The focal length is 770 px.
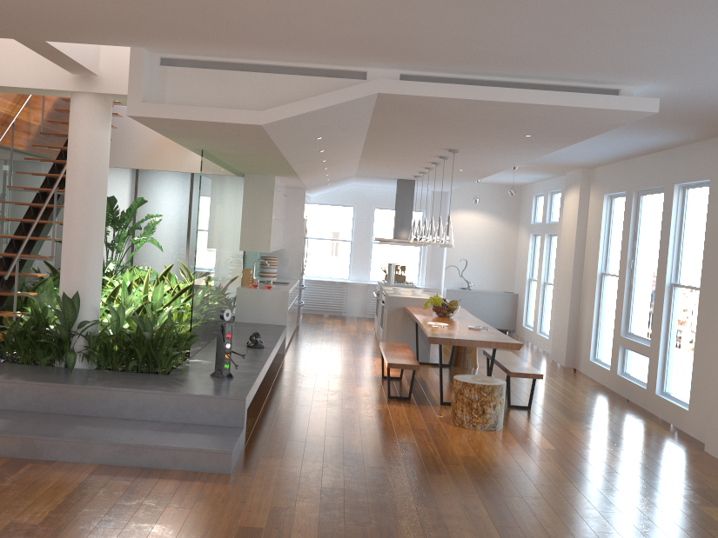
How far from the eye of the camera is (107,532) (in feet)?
12.8

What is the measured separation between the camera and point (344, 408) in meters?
7.11

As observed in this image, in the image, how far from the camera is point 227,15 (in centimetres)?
402

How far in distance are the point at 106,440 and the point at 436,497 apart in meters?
2.15

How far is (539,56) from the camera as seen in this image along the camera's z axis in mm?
4479

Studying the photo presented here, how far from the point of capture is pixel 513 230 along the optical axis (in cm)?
1446

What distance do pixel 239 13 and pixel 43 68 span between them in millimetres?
2777

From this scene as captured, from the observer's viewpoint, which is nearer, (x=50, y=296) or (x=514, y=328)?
(x=50, y=296)

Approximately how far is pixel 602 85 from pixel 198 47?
2.63 m

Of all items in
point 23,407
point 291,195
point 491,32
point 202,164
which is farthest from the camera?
point 291,195

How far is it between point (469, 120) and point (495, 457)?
2555 mm

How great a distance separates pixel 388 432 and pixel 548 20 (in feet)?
12.1

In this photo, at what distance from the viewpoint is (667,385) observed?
25.9 ft

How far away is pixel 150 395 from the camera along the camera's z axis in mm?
5529

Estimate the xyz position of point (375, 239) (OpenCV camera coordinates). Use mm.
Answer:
(253, -459, 11989)

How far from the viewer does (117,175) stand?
10380 mm

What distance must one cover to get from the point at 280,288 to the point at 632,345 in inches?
171

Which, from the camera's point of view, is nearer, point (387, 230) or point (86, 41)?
point (86, 41)

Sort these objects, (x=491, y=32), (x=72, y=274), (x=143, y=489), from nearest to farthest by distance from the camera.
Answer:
1. (x=491, y=32)
2. (x=143, y=489)
3. (x=72, y=274)

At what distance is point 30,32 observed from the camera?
4.69 m

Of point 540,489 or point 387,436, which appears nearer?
point 540,489

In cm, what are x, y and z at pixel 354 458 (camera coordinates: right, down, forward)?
(-3, 136, 555)

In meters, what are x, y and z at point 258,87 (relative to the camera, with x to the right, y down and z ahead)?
(-0.66, -1.20, 5.08)
